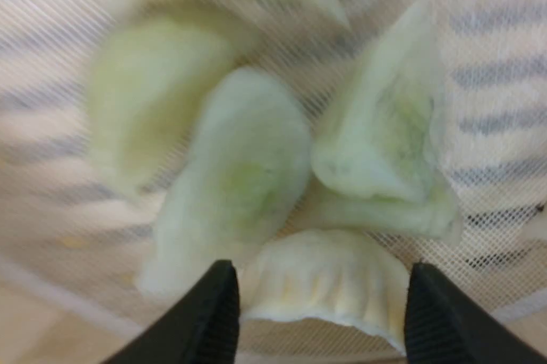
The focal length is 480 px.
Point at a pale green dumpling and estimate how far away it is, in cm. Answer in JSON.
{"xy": [236, 190], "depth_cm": 12.7}
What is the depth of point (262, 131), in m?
0.127
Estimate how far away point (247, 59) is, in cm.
13.2
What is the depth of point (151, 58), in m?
0.116
